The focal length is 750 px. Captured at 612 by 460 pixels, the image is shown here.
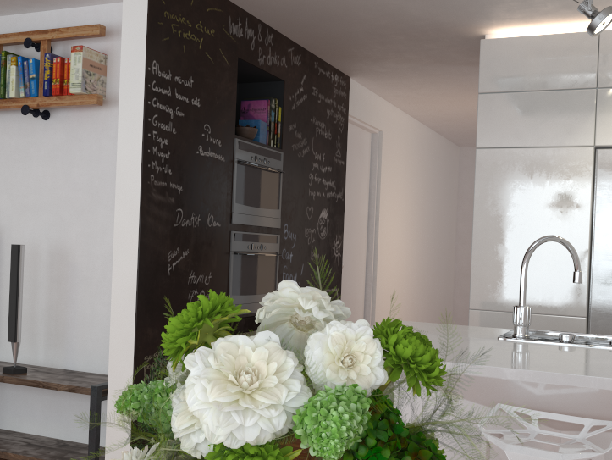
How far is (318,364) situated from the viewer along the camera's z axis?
63 centimetres

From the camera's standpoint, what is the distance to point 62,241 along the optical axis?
4.23 meters

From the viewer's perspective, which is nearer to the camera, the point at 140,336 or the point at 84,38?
the point at 140,336

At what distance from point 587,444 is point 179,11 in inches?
104

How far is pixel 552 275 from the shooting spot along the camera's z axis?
160 inches

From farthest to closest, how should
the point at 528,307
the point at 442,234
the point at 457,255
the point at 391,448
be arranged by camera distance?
the point at 457,255 > the point at 442,234 > the point at 528,307 > the point at 391,448

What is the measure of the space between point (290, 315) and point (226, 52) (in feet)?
11.4

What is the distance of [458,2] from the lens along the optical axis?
3871 millimetres

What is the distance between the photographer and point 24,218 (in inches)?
172

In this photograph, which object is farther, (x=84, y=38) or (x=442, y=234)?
(x=442, y=234)

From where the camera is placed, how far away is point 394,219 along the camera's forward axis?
6.72 metres

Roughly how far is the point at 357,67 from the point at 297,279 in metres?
1.59

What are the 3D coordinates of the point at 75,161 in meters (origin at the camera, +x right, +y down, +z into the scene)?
(-1.28, -0.38, 4.22)

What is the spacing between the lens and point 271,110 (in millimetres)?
4537

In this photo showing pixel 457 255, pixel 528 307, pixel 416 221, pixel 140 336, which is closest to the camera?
pixel 528 307

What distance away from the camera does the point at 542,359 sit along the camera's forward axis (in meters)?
2.41

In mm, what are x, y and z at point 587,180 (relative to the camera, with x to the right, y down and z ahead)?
(1510, -262, 4010)

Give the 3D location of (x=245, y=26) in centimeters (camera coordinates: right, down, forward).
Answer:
(-33, -112, 417)

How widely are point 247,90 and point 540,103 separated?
69.8 inches

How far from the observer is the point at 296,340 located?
0.71m

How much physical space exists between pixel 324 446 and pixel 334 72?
4.97 m

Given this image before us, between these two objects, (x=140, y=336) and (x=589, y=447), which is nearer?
(x=589, y=447)

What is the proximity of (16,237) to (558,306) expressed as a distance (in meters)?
3.09
